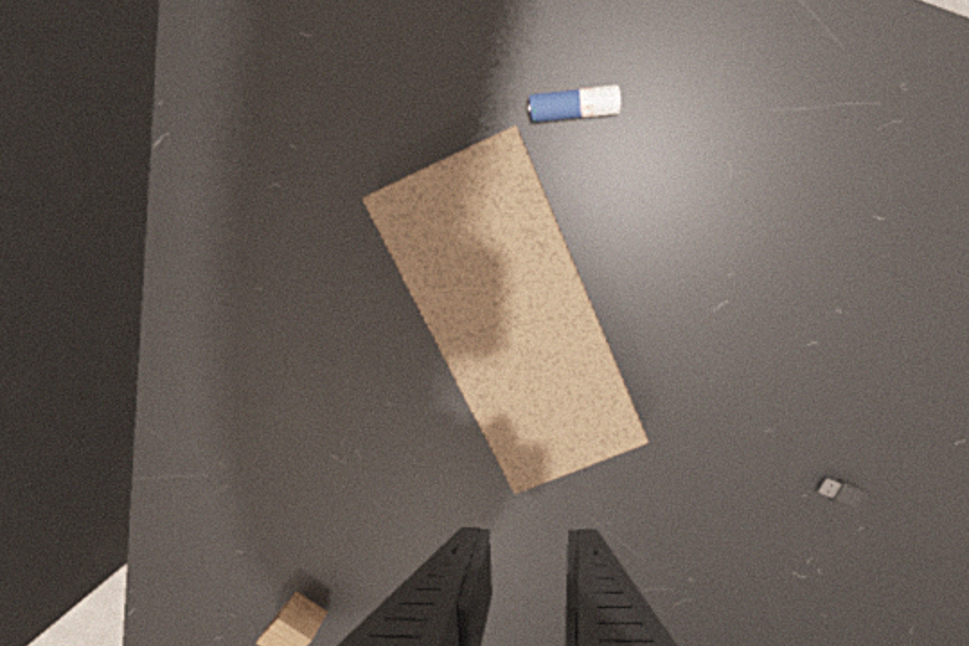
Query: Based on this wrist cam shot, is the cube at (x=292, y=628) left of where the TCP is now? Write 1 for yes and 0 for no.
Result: 1
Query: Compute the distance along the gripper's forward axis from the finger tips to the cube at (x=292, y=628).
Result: 20.9 centimeters
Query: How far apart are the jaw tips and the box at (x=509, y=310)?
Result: 21.8 centimeters
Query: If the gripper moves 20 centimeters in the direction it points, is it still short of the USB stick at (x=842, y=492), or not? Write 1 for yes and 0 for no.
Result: 1
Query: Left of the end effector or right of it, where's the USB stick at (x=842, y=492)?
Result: right
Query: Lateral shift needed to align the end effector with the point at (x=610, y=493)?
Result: right 3.5 centimeters
